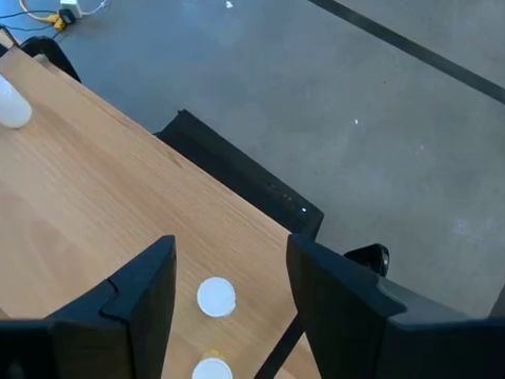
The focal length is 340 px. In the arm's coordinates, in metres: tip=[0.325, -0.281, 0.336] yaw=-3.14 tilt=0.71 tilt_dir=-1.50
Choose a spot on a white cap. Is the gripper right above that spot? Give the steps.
White cap: at (215, 291)
Going straight down, the gripper lands at: (230, 283)
Offset right in the image ≈ -0.010 m
Offset up in the image ≈ -0.005 m
Image right, in the arm's axes = (cos(yaw), sin(yaw)) = (cos(-3.14), sin(-3.14)) = (-1.000, -0.002)
Image up, in the arm's axes = (-sin(yaw), cos(yaw)) = (0.002, -1.000)
Move = offset right × image right + offset up × image up = -0.010 × (-1.000, -0.002) + (-0.005) × (0.002, -1.000) = (0.010, 0.005) m
Goal = tip + move = (0.325, -0.281) + (0.010, 0.005) = (0.335, -0.276) m
Distance to move = √(0.010² + 0.005²) = 0.011 m
Lined up (within 0.02 m)? 0.011 < 0.02, so yes
